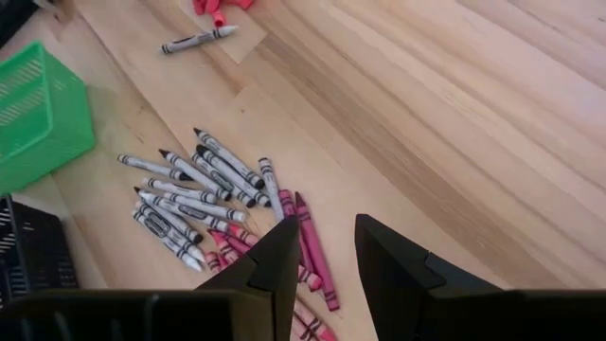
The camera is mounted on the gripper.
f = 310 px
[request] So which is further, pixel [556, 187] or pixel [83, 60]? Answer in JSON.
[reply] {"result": "pixel [83, 60]"}
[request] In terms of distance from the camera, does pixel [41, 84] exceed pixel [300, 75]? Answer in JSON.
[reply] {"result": true}
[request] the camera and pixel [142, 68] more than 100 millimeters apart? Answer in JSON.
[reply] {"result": true}
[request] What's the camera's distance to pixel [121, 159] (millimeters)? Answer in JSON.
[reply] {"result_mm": 305}
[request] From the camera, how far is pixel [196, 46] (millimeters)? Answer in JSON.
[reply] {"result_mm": 318}
